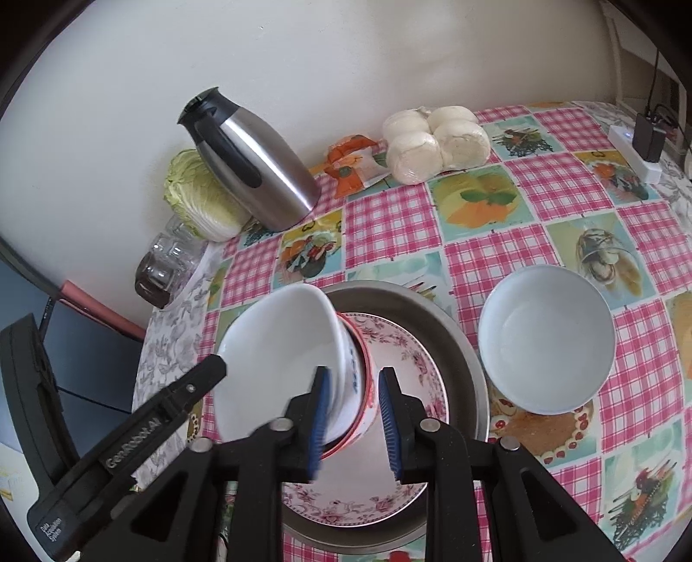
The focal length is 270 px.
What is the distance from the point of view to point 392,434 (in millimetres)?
79

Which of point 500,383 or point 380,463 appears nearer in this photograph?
point 500,383

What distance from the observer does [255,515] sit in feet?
0.138

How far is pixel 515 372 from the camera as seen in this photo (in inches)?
6.88

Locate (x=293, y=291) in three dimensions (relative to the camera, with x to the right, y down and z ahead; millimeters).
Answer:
(-39, -9, 174)

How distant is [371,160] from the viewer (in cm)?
36.0

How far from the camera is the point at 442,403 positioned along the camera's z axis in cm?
16.2

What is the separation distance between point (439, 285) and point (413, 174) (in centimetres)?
16.7

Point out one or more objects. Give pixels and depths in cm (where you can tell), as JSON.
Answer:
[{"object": "red-rimmed bowl", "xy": [371, 393]}, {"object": "power strip", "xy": [632, 155]}, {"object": "white bowl", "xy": [277, 355], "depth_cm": 20.6}]

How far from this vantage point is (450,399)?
163 millimetres

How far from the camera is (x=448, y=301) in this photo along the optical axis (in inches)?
9.98

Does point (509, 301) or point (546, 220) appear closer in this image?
point (509, 301)

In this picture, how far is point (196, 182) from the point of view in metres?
0.369

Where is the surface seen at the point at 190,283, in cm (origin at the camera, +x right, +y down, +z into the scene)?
(-36.2, -4.8, 51.9)

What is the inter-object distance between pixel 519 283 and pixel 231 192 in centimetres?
41.7

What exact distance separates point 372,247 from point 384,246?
1.7 centimetres

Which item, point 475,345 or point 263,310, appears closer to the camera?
point 263,310

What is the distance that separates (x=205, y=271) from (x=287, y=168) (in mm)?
309
